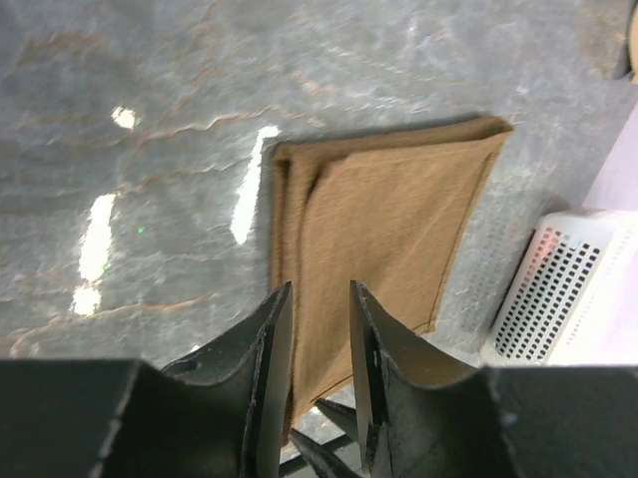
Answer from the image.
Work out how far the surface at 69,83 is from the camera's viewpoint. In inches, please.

around 5.5 inches

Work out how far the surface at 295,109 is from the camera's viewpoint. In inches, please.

around 8.2 inches

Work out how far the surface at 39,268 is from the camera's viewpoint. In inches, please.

around 6.2 inches

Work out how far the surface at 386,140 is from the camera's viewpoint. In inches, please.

around 10.0 inches

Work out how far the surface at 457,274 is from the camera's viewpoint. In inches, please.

around 18.1 inches

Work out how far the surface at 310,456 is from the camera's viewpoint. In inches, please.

around 10.1 inches

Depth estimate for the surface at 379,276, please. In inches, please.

around 12.6 inches

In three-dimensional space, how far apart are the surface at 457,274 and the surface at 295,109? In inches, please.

around 12.9 inches

